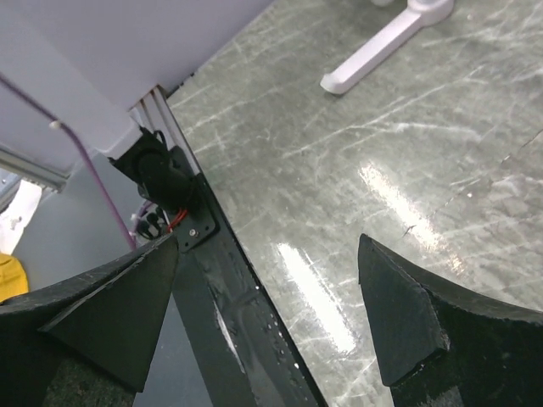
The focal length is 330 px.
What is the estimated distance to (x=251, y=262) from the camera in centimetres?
44.6

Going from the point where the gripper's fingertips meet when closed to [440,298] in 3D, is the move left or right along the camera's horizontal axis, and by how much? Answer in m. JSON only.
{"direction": "right", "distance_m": 0.044}

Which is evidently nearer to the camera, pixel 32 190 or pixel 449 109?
pixel 449 109

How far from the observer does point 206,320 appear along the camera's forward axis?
0.437 m

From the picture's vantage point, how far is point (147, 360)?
115 mm

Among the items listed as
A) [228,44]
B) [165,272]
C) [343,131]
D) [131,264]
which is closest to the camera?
[131,264]

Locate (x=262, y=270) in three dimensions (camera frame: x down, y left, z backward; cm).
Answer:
(9.0, 2.0, -43.5)

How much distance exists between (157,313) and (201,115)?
0.529m

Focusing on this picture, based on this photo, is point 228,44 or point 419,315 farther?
point 228,44

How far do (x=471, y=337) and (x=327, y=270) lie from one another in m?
0.343

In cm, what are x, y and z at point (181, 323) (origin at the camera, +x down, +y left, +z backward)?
(16.7, 13.2, -45.5)

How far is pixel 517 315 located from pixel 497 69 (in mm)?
437

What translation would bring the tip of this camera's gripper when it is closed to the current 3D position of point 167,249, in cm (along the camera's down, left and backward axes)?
(0.1, 4.0, 1.4)

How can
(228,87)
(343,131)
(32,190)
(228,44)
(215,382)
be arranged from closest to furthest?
(215,382)
(343,131)
(228,87)
(228,44)
(32,190)

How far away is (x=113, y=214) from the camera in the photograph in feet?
2.029

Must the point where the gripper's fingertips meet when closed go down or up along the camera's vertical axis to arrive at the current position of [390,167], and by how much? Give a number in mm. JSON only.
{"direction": "up", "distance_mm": 61}

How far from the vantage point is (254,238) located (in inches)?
18.04

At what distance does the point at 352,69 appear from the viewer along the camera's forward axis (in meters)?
0.467

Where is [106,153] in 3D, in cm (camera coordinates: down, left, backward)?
(-5.7, 20.6, -39.8)

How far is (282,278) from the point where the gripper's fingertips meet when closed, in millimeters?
280

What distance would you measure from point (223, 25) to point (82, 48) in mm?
266

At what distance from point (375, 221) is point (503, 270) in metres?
0.134

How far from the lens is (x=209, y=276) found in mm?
462

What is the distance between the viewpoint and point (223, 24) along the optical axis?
0.669 m

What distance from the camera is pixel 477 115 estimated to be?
1.269 ft

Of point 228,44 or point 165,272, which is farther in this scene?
point 228,44

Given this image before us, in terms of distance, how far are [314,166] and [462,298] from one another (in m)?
0.387
